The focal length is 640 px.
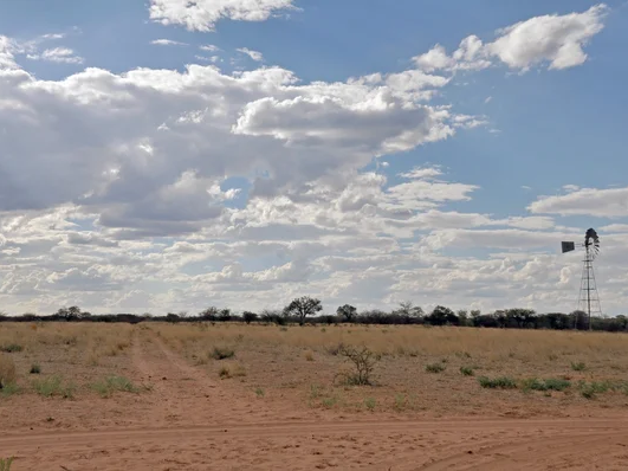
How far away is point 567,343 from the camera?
128ft

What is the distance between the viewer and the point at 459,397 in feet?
57.8

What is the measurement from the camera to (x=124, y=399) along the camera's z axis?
16.6 m

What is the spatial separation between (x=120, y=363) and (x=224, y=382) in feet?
25.8

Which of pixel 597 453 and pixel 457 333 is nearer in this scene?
pixel 597 453

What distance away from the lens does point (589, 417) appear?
1478 centimetres

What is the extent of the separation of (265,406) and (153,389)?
457cm

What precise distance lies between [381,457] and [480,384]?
10.5 meters

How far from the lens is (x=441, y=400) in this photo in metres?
16.9

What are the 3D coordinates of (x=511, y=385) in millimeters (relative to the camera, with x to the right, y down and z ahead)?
(5999, 4550, 19662)

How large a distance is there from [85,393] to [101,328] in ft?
161

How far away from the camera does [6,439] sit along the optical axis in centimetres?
1165

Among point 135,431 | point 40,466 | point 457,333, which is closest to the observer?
point 40,466

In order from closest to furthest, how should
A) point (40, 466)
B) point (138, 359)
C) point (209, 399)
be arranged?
point (40, 466) < point (209, 399) < point (138, 359)

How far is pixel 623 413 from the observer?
15.4 m

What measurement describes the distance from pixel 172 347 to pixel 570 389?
26758 millimetres

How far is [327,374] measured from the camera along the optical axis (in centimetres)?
2293

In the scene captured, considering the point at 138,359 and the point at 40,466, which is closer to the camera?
the point at 40,466

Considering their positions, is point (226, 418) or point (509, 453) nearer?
point (509, 453)

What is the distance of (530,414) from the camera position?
49.3ft

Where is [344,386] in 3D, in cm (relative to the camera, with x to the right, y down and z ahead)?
(93, 456, 1948)

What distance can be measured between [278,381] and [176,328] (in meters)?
47.4

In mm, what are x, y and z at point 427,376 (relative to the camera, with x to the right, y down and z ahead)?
(3954, 4930, 22509)
